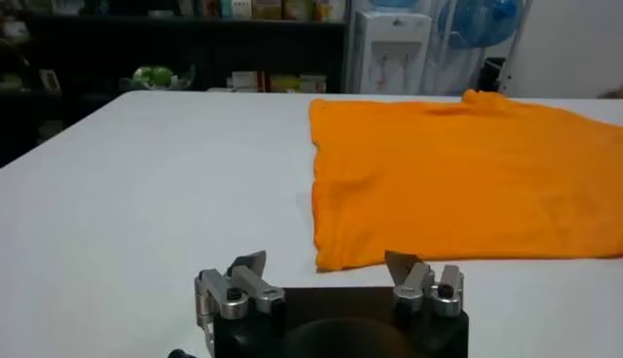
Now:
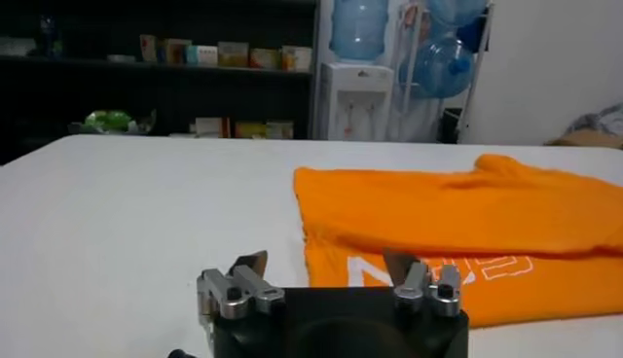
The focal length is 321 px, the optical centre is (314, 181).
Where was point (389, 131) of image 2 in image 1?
[424, 84]
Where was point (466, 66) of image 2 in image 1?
[512, 10]
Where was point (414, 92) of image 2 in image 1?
[453, 42]
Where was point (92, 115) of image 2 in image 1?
[139, 70]
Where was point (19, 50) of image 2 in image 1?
[71, 8]
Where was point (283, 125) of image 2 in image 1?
[317, 79]
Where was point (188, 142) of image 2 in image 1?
[224, 96]
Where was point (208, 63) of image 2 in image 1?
[243, 16]
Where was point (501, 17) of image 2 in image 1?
out of view
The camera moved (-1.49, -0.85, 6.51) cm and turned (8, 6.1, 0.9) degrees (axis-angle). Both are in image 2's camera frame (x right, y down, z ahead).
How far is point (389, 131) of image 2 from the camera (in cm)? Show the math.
Same point in image 1: (424, 84)
Lens distortion: small
Corrected for the turn = (424, 84) rotated by (-8, -6.1, -0.9) degrees = (383, 132)
Parallax in x = 383 - 389 = -6 px, too small to triangulate
Depth ≈ 198.8 cm
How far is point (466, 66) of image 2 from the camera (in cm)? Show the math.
Same point in image 1: (512, 10)
Lens distortion: small
Corrected for the turn = (512, 10) rotated by (-8, -6.1, -0.9) degrees = (456, 69)
Parallax in x = 456 - 466 = -10 px
Pixels from centre = 456 - 314 = 142 px
Depth = (focal length · move right - pixels from centre · move ahead) / parallax = (321 · (-1.49) - 142 · 6.51) / (-10) = (-478.29 - 924.42) / (-10) = -1402.71 / (-10) = 140.3 cm
